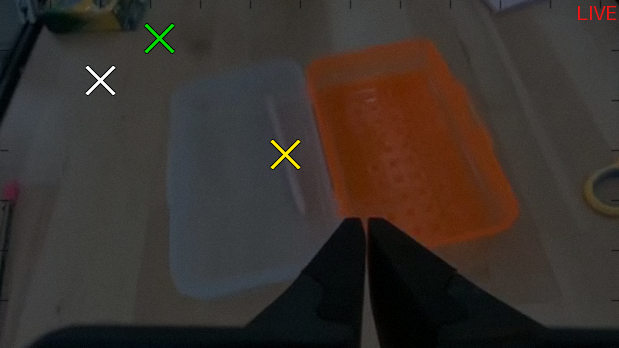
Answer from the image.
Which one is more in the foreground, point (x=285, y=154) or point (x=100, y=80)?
point (x=285, y=154)

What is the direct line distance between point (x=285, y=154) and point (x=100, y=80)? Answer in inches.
10.2

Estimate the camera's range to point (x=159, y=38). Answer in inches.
20.7

